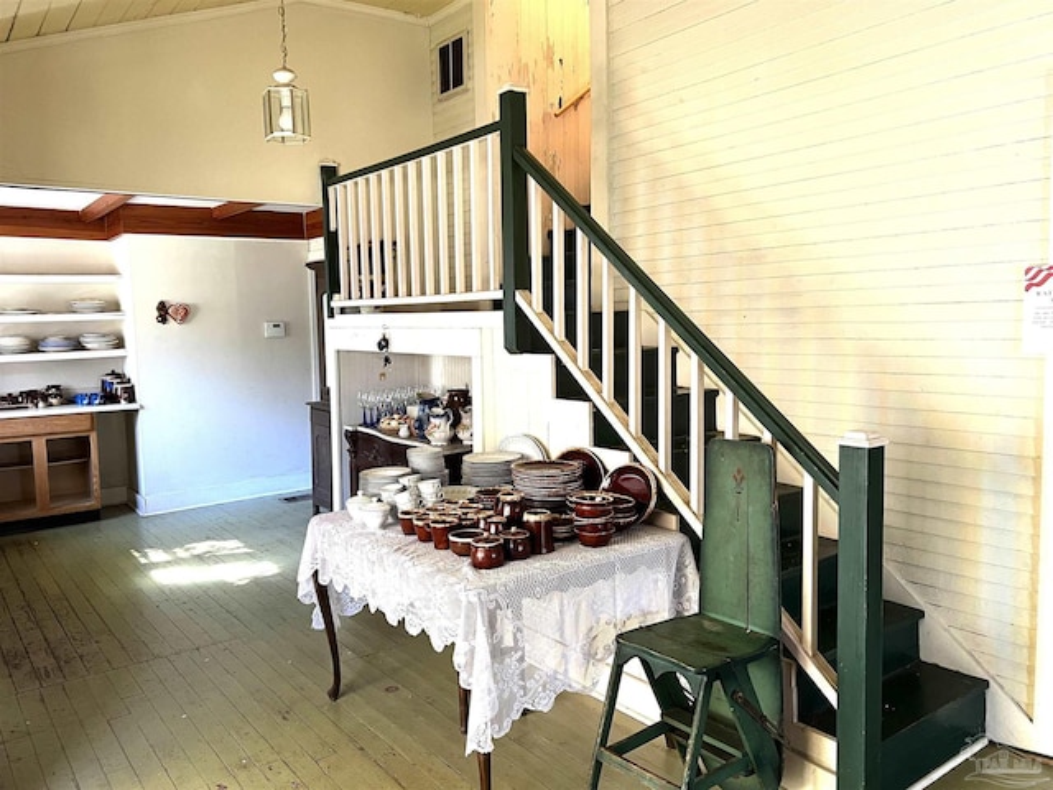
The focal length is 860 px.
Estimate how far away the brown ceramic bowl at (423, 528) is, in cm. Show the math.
Opposite edges: (421, 511), (423, 542)
True size ~ 11.3 cm
Size in the image = sqrt((423 - 421)**2 + (542 - 511)**2) = 31 px
Distance = focal length * true size / size in the image = 860 * 11.3 / 31 = 313.5 cm
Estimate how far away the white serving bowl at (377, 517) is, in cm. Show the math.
Opposite edges: (359, 515), (390, 516)
True size ~ 11.8 cm
Size in the image = sqrt((390 - 359)**2 + (516 - 515)**2) = 31 px
Distance = focal length * true size / size in the image = 860 * 11.8 / 31 = 327.4 cm
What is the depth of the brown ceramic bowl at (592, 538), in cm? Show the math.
Opposite edges: (576, 532), (612, 535)
True size ~ 12.8 cm
Size in the image = sqrt((612 - 576)**2 + (535 - 532)**2) = 36 px
Distance = focal length * true size / size in the image = 860 * 12.8 / 36 = 305.8 cm
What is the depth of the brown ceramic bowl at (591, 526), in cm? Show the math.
Opposite edges: (573, 525), (614, 525)
True size ~ 14.0 cm
Size in the image = 614 - 573 = 41 px
Distance = focal length * true size / size in the image = 860 * 14.0 / 41 = 293.7 cm
